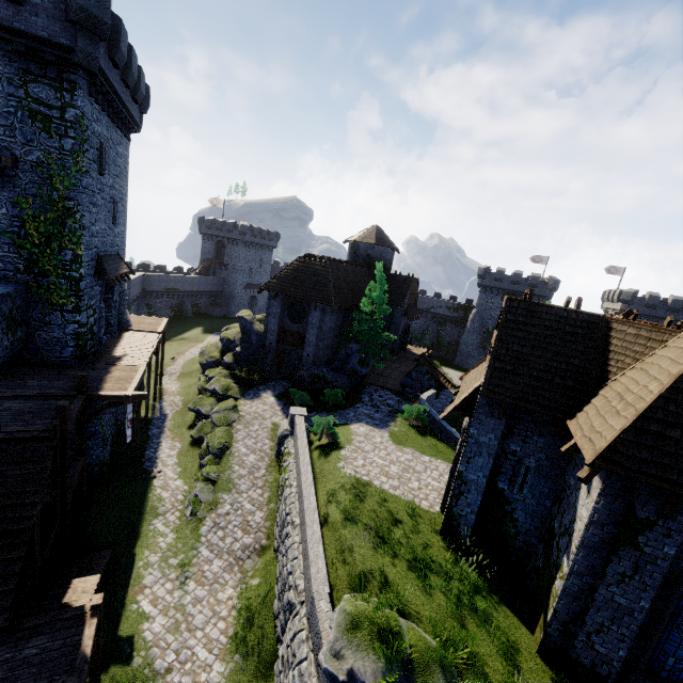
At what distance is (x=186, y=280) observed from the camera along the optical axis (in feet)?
187

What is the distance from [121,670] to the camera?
1089 centimetres

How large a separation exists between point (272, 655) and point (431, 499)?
7.98m

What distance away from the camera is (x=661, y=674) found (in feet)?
26.9

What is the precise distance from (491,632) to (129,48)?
3014cm

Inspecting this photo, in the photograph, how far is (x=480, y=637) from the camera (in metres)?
9.43

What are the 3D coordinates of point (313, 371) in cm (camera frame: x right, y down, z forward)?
(-232, 250, 2805)

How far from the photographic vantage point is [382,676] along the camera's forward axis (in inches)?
300

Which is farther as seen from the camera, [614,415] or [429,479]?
[429,479]

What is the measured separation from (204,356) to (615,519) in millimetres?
30606

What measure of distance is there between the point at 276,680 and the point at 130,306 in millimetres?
47037

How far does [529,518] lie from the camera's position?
1169cm

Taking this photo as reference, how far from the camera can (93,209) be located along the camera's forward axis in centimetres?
1792

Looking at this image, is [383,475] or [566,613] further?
[383,475]

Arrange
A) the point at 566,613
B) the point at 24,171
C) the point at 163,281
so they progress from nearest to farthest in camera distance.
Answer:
1. the point at 566,613
2. the point at 24,171
3. the point at 163,281

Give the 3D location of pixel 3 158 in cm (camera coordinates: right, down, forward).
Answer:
(-1426, -773, 1441)

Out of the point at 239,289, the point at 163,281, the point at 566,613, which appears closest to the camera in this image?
the point at 566,613

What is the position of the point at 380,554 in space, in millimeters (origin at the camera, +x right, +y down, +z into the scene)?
(1330, 7272, 11664)

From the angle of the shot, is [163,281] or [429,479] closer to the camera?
[429,479]

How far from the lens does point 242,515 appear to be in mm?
17078

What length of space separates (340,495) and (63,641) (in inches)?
363

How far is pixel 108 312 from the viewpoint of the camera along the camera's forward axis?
2339 centimetres

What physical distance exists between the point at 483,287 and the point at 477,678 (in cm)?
5522
